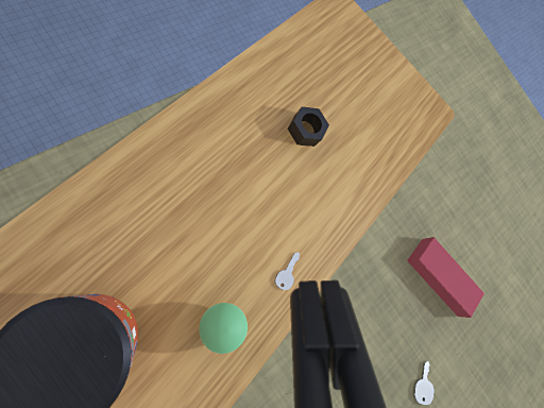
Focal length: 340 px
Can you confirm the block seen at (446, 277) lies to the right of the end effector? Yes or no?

Yes

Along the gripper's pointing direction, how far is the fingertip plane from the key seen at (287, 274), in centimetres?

Estimated 21.8cm.

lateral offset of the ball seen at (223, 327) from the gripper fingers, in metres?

Approximately 0.060m to the left.

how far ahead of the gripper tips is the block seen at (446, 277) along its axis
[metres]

0.263m.

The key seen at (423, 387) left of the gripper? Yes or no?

No

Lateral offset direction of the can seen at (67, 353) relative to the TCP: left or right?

Left for the can seen at (67, 353).

